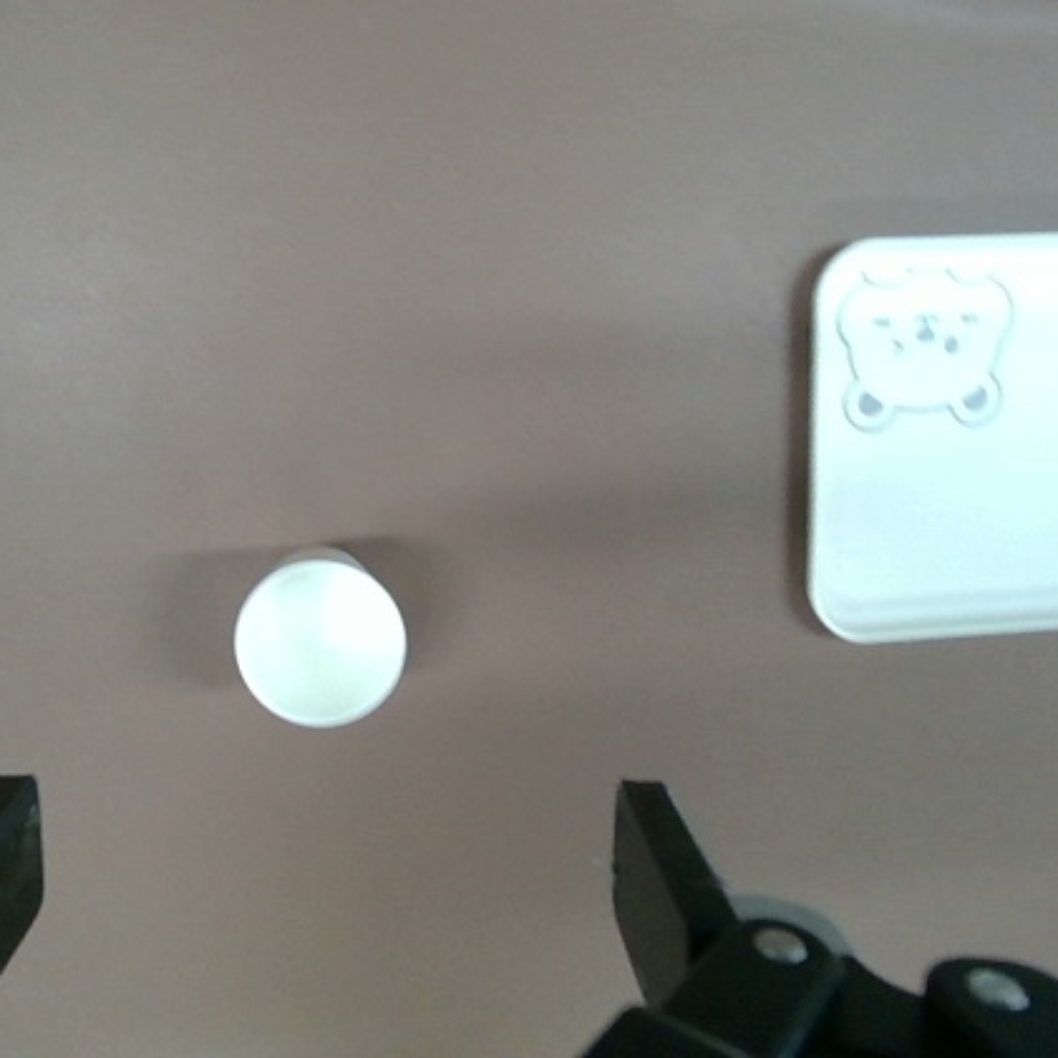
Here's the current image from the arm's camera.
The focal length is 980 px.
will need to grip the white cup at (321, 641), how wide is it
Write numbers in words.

seventy-seven millimetres

